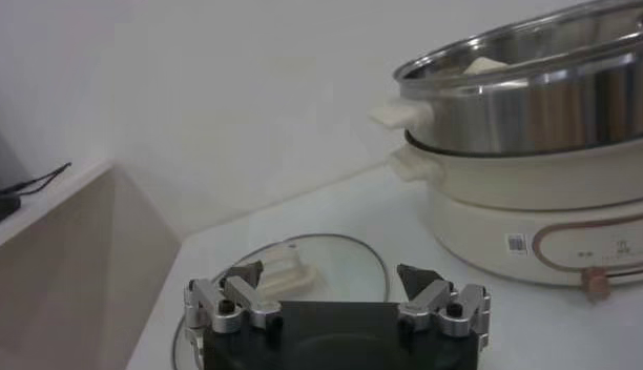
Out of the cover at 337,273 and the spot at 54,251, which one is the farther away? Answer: the spot at 54,251
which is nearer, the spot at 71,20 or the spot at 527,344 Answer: the spot at 527,344
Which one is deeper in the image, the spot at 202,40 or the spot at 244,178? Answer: the spot at 244,178
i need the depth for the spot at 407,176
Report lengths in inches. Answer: around 15 inches
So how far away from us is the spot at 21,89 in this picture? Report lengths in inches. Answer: around 23 inches
